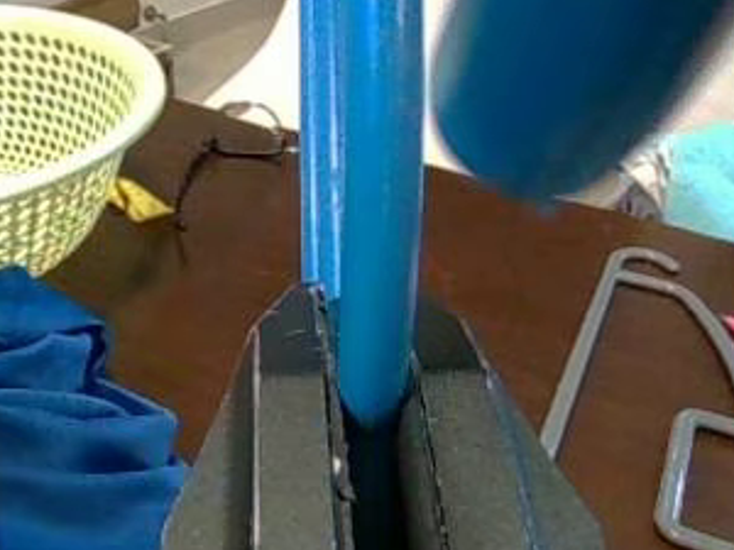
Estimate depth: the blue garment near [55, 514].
29.9 cm
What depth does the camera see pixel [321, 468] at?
7.6 cm
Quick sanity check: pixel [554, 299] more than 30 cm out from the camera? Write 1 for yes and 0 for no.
1
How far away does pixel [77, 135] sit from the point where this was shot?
60.7 cm
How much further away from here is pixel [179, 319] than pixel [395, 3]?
41.1 cm
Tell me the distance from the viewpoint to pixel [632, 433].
43.3 cm
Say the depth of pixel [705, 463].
42.1 cm
